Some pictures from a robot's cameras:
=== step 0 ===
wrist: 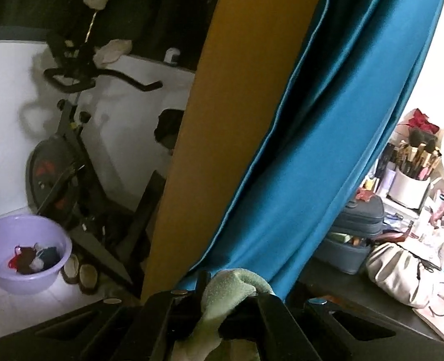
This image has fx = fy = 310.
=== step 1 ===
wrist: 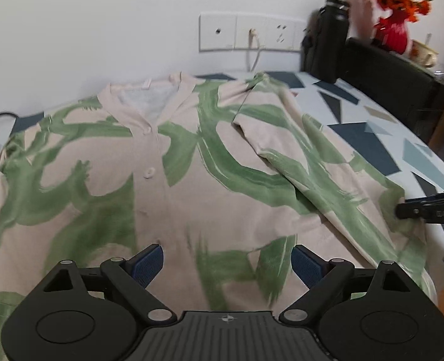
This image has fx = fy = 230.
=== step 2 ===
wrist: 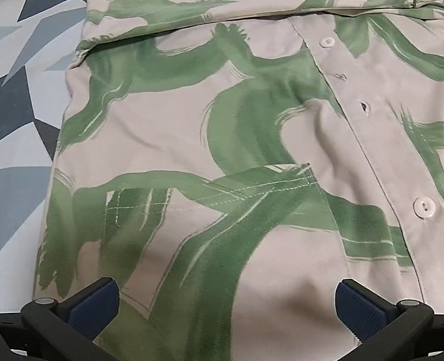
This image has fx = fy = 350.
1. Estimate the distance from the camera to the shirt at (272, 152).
approx. 240mm
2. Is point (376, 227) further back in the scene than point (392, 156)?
nope
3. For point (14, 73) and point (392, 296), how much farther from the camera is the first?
approx. 189mm
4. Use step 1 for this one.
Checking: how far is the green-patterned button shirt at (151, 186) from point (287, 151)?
approx. 179mm
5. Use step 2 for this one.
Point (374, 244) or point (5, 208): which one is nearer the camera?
point (374, 244)
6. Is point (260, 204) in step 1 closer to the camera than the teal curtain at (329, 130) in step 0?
yep
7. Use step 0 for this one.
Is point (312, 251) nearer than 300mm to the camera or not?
nope
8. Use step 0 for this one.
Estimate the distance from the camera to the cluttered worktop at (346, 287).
approx. 627mm
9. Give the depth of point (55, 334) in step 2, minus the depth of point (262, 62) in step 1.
-486mm
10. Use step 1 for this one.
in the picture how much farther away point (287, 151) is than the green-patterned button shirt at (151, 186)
approx. 54mm
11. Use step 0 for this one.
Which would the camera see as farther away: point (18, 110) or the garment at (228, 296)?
point (18, 110)
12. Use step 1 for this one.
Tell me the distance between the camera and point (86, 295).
approx. 62mm
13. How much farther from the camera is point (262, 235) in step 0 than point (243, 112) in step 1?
180mm
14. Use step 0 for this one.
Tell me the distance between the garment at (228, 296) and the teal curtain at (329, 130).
approx. 381mm
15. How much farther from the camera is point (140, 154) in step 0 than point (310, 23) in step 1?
1029mm
